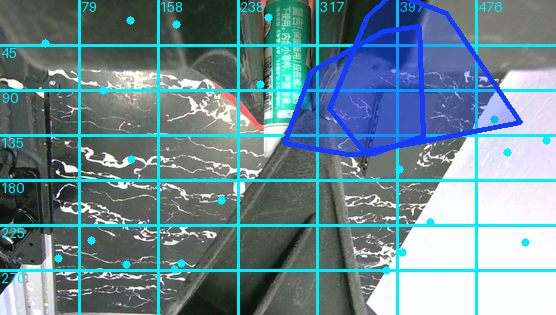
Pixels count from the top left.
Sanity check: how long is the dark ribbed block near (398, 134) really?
Roughly 160 millimeters.
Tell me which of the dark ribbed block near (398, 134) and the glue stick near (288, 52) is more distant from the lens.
The dark ribbed block is farther.
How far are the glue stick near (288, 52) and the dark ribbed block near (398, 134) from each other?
Close to 431 millimeters.
